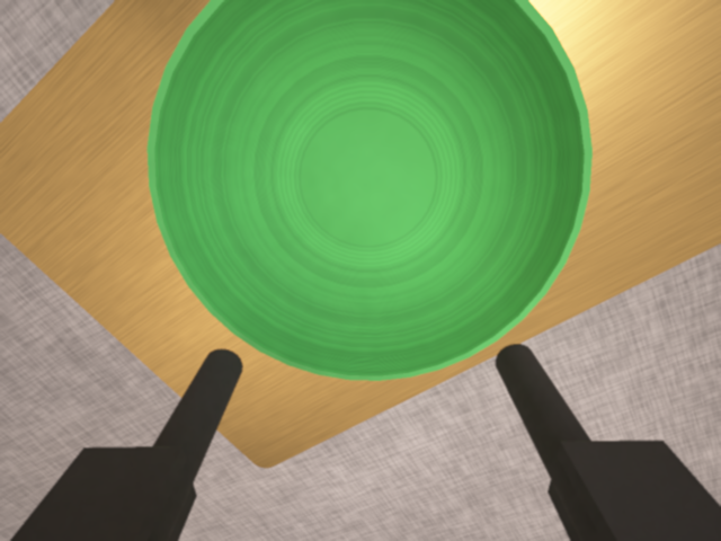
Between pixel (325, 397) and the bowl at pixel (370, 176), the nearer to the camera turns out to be the bowl at pixel (370, 176).
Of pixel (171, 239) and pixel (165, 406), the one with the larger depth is pixel (165, 406).
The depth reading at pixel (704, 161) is 199 mm.
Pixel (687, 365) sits 251 mm from the camera.
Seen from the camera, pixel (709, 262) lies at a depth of 221 mm.
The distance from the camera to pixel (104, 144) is 207 mm.
